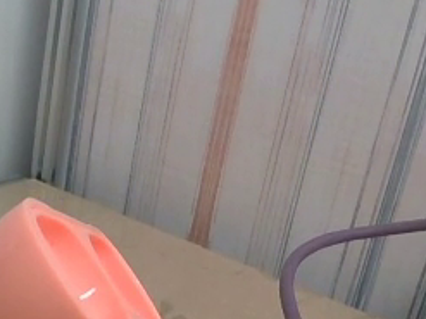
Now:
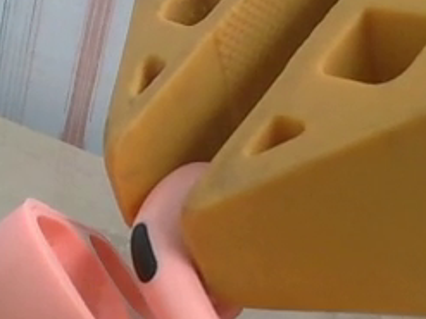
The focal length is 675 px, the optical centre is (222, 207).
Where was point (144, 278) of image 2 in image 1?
moved
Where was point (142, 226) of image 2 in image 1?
moved
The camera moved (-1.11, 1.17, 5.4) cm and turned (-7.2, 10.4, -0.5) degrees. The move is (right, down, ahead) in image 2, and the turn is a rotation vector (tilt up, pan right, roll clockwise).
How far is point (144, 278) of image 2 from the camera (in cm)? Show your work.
In image 1: it moved, so can't triangulate
Depth by eye ≈ 7.6 cm
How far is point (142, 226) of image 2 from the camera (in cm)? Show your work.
In image 1: it moved, so can't triangulate
Depth by eye ≈ 8.0 cm
